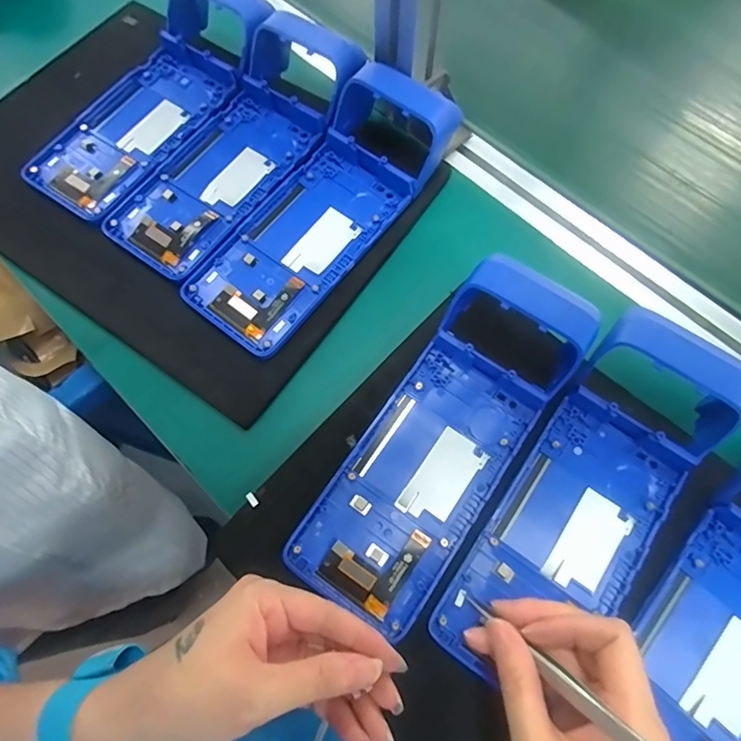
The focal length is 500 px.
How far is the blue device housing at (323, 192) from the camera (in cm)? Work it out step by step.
Edge pixels: (425, 86), (228, 336)
Real size: about 21.9 cm
Size in the image = sqrt((425 - 228)^2 + (336 - 86)^2) = 318 px
Depth = focal length * real size / size in the image = 500 * 21.9 / 318 = 34.4 cm
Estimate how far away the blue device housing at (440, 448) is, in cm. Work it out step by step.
Edge pixels: (553, 283), (336, 603)
Real size: about 22.1 cm
Size in the image = sqrt((553 - 336)^2 + (603 - 283)^2) = 387 px
Depth = focal length * real size / size in the image = 500 * 22.1 / 387 = 28.6 cm
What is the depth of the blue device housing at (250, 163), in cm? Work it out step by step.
Edge pixels: (331, 31), (147, 263)
Real size: about 21.3 cm
Size in the image = sqrt((331 - 147)^2 + (263 - 31)^2) = 296 px
Depth = focal length * real size / size in the image = 500 * 21.3 / 296 = 36.0 cm
